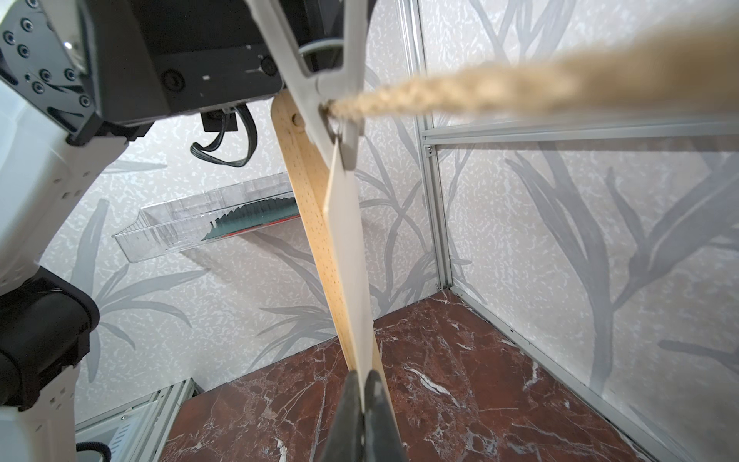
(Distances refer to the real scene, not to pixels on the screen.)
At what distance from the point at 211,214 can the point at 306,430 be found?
413mm

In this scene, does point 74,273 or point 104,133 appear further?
point 74,273

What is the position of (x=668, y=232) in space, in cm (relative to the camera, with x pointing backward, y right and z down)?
(-28.3, 33.7, 0.0)

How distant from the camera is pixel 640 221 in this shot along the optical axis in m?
0.30

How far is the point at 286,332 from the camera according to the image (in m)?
0.70

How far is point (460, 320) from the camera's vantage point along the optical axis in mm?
608

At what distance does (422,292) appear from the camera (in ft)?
2.57

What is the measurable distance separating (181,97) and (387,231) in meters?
0.62

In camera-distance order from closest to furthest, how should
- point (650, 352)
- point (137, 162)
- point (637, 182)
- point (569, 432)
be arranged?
point (637, 182), point (650, 352), point (569, 432), point (137, 162)

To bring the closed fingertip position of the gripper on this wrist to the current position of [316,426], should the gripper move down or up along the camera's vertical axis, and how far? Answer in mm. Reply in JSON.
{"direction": "down", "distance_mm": 274}

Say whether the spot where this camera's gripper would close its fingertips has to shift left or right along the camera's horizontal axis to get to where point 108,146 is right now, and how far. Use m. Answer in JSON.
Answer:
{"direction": "left", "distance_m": 0.203}

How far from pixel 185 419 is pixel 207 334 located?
0.16 meters

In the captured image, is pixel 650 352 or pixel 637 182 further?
pixel 650 352

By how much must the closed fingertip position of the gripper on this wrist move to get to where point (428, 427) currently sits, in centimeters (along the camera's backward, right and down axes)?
(-32.5, 10.9, 24.4)

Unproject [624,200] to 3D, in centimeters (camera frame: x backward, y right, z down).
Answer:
(-31.2, 31.8, -3.6)

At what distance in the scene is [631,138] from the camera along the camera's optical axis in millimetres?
288

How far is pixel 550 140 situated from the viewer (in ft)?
1.13

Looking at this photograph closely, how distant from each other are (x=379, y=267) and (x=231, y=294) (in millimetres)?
380

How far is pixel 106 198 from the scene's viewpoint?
517mm

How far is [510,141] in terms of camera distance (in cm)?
40.3

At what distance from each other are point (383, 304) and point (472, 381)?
322 millimetres

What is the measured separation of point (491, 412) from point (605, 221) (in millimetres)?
313

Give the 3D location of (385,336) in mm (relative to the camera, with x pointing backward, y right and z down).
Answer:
(-621, 60, 231)

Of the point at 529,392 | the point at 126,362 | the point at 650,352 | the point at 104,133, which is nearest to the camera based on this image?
the point at 104,133

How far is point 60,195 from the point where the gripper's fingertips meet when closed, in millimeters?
271

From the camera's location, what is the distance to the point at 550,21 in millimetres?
330
